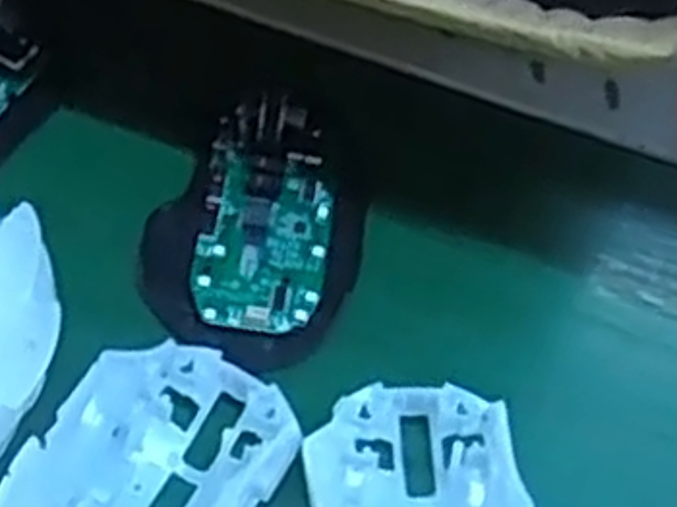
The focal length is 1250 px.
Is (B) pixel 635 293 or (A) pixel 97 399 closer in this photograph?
(A) pixel 97 399

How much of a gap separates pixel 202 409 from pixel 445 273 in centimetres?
10.4

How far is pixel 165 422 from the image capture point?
397mm

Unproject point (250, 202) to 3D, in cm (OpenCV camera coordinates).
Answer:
(-3.2, -1.8, 45.0)

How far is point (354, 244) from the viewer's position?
45.0 centimetres

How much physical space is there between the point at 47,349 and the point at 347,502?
104 millimetres

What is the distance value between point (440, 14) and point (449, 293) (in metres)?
0.125

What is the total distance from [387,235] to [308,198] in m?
0.032

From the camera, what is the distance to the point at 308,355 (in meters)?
0.426

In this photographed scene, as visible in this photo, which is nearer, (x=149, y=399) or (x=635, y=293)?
(x=149, y=399)

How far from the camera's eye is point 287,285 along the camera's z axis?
43.3 cm

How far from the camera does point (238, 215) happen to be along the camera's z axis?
1.461 ft

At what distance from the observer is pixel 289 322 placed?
0.424 metres

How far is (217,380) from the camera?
404mm

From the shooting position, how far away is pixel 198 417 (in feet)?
1.314

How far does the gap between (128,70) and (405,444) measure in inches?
16.90

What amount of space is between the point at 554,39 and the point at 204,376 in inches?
5.92

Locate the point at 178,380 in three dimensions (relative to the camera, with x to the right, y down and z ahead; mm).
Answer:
(-52, 41, 401)

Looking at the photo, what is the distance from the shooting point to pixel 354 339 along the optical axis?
0.435 meters

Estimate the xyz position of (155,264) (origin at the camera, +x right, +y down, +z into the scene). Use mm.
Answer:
(-64, 4, 435)
